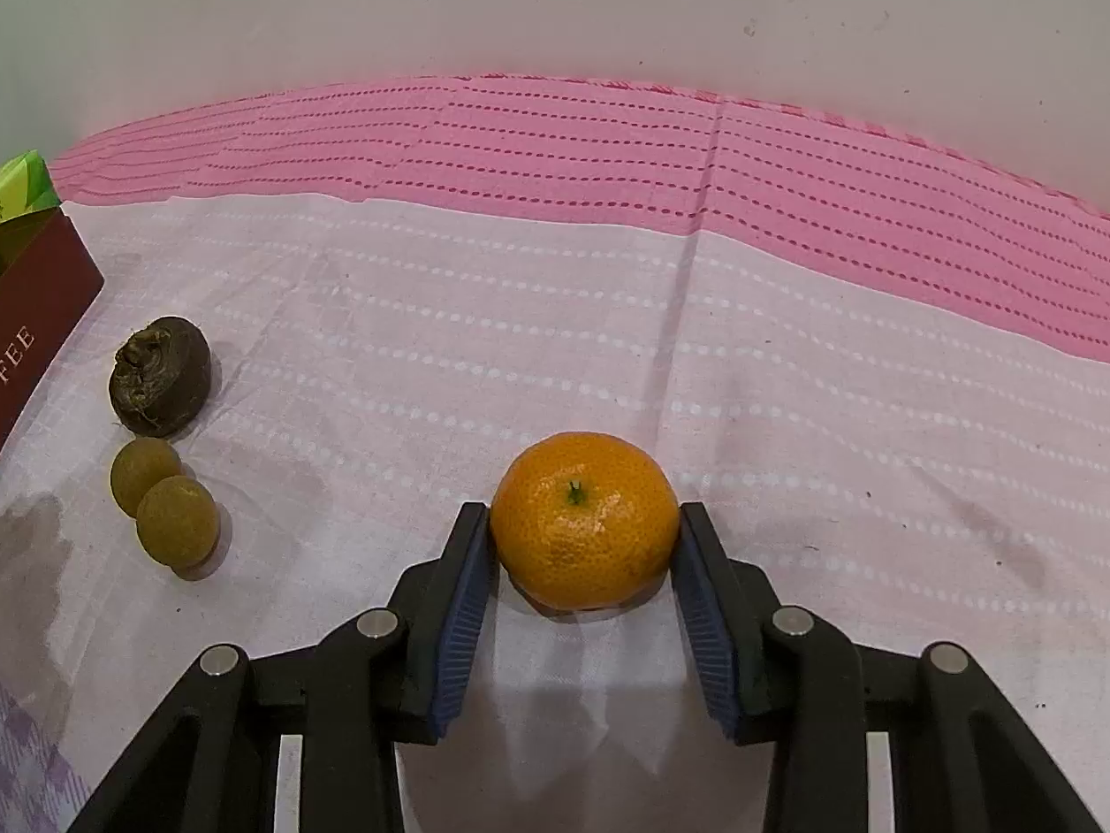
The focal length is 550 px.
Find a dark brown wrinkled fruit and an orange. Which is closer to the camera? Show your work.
Dark brown wrinkled fruit: at (163, 366), depth: about 13.6 cm
Orange: at (584, 517), depth: about 10.1 cm
Compare the depths: 10.1 < 13.6
Answer: orange
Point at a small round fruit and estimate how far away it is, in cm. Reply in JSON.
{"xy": [177, 517], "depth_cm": 10.8}
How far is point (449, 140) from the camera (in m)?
0.25
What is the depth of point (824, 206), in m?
0.21
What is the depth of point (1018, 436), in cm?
13.9
